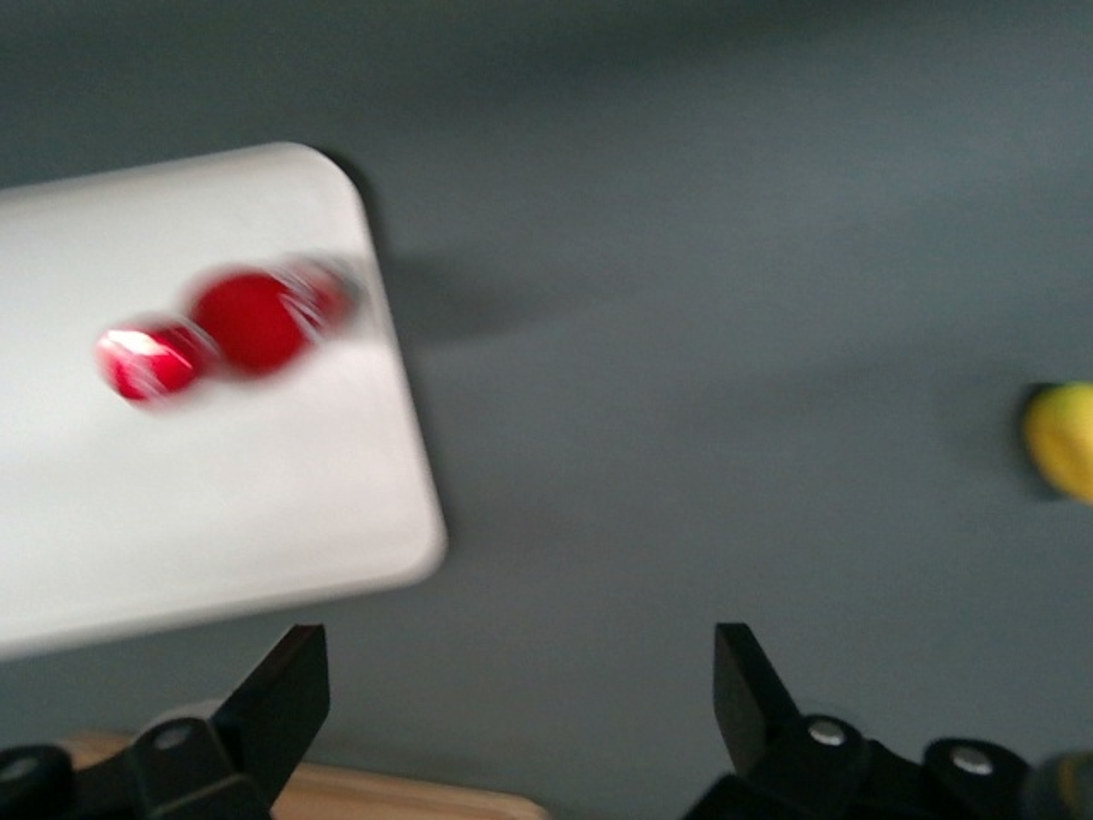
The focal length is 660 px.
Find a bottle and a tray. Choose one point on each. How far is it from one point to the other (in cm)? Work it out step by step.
Bottle: at (238, 325), depth ≈ 25.4 cm
Tray: at (207, 497), depth ≈ 40.2 cm
Gap across the image ≈ 12.5 cm
Depth gap = 40.2 - 25.4 = 14.8 cm
Straight-line distance = sqrt(gap across the image^2 + depth gap^2) = sqrt(12.5^2 + 14.8^2) = 19.4 cm
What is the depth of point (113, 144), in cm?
34.5
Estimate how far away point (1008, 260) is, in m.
0.401
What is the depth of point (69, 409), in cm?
38.1
